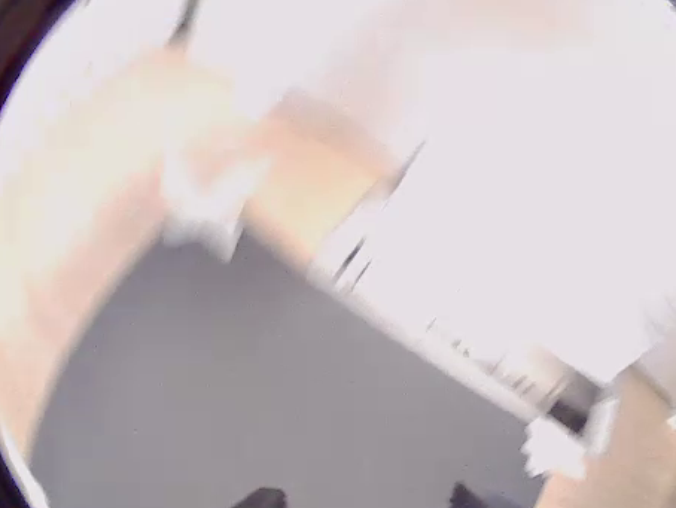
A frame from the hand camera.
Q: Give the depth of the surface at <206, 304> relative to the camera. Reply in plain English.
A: The surface at <206, 304> sits 11.8 in from the camera.
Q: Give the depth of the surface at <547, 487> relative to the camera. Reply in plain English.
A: The surface at <547, 487> sits 10.7 in from the camera.
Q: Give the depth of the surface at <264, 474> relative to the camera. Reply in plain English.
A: The surface at <264, 474> sits 9.5 in from the camera.
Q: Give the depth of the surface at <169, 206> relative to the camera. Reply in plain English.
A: The surface at <169, 206> sits 13.1 in from the camera.
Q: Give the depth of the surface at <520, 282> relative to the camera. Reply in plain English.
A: The surface at <520, 282> sits 14.6 in from the camera.
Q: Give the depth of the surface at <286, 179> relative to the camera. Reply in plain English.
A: The surface at <286, 179> sits 14.9 in from the camera.
